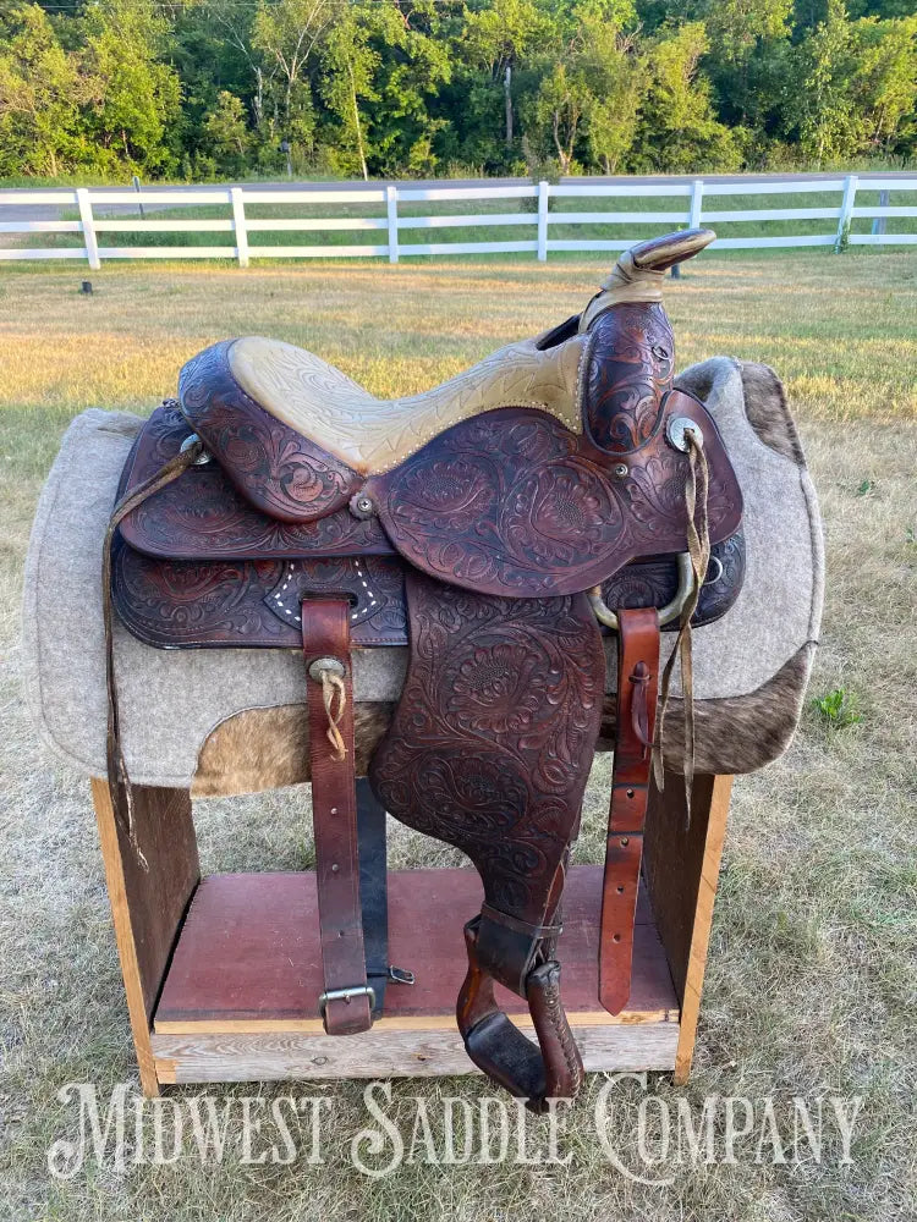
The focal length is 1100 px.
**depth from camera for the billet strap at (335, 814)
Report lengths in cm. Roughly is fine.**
110 cm.

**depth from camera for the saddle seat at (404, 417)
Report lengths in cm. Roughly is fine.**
113 cm.

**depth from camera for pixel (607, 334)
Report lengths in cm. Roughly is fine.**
103 cm.

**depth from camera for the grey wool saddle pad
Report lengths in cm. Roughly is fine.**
109 cm.

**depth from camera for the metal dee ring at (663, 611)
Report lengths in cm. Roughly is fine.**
107 cm.

